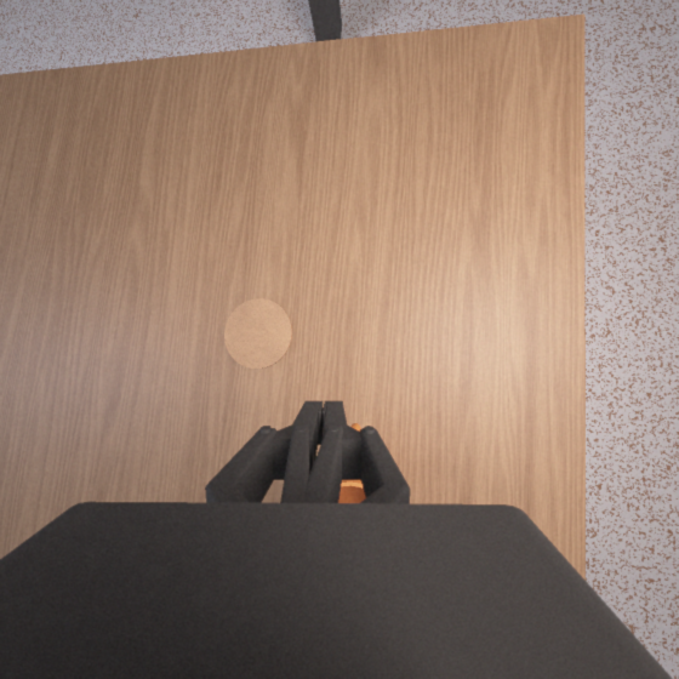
1. What depth does the camera see the coaster seen at [258, 334] at in meters?
0.355 m
2. What distance separates pixel [332, 267] from the camera in meters?
0.353 m
3. Determine whether pixel [206, 23] is positioned at a distance of less than 0.6 m from the camera. Write 1 for yes and 0 for no.
0
4. Depth to pixel [576, 564], please. [meters]
0.283 m
5. How far away from the viewer does pixel [297, 76] sit in meters?
0.389 m
